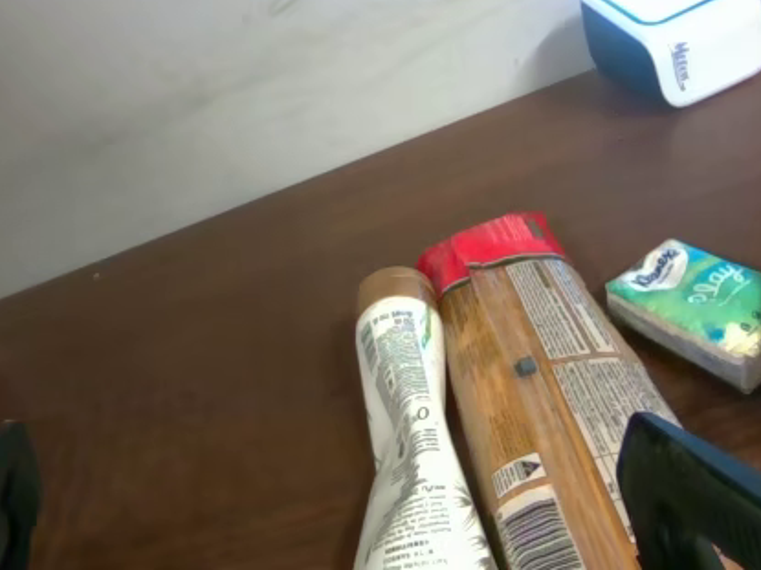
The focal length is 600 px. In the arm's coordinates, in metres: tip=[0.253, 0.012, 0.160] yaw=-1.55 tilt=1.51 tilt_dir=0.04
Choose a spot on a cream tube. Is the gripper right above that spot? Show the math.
Cream tube: pixel (422, 525)
Where the gripper would land: below the picture
Gap right in the picture ~ -0.015 m
Gap up in the picture ~ 0.070 m
Picture right, in the arm's axes = (cos(yaw), sin(yaw)) = (cos(-1.55), sin(-1.55)) = (0.021, -1.000)
Picture up, in the arm's axes = (-sin(yaw), cos(yaw)) = (1.000, 0.021)
Move = gap right * picture right + gap up * picture up = -0.015 * (0.021, -1.000) + 0.070 * (1.000, 0.021) = (0.070, 0.016) m
Goal = tip + move = (0.253, 0.012) + (0.070, 0.016) = (0.323, 0.028) m
Length of the move = sqrt(0.070**2 + 0.016**2) = 0.072 m
Lined up (within 0.02 m)? 0.072 >= 0.02, so no
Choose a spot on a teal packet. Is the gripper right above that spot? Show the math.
Teal packet: pixel (716, 310)
Where the gripper would land: below the picture
Gap right in the picture ~ 0.125 m
Gap up in the picture ~ 0.142 m
Picture right, in the arm's axes = (cos(yaw), sin(yaw)) = (cos(-1.55), sin(-1.55)) = (0.021, -1.000)
Picture up, in the arm's axes = (-sin(yaw), cos(yaw)) = (1.000, 0.021)
Move = gap right * picture right + gap up * picture up = 0.125 * (0.021, -1.000) + 0.142 * (1.000, 0.021) = (0.145, -0.122) m
Goal = tip + move = (0.253, 0.012) + (0.145, -0.122) = (0.398, -0.110) m
Length of the move = sqrt(0.145**2 + (-0.122)**2) = 0.189 m
Lined up (within 0.02 m)? 0.189 >= 0.02, so no
